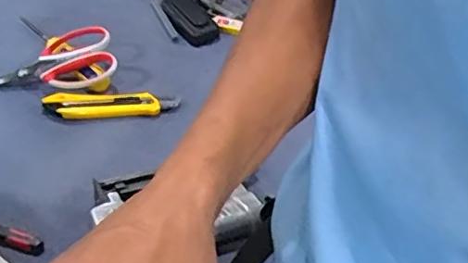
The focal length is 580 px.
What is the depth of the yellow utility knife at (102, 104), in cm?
71.4
